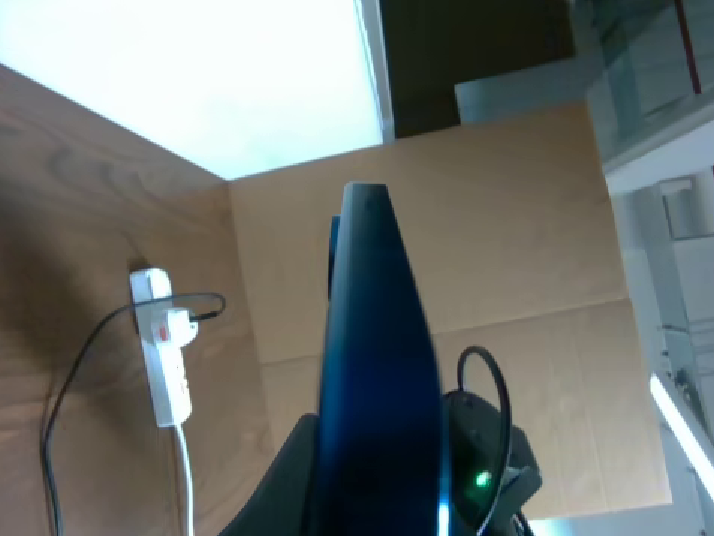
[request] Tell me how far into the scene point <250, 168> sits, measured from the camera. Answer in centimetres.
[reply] 102.7cm
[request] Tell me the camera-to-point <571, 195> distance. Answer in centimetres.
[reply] 96.6cm
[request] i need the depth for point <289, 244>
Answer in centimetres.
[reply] 105.4cm
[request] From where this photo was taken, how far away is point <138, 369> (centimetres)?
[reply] 61.2cm
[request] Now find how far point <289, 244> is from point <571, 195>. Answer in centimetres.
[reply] 58.6cm
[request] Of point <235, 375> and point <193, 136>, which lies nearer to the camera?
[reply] point <193, 136>
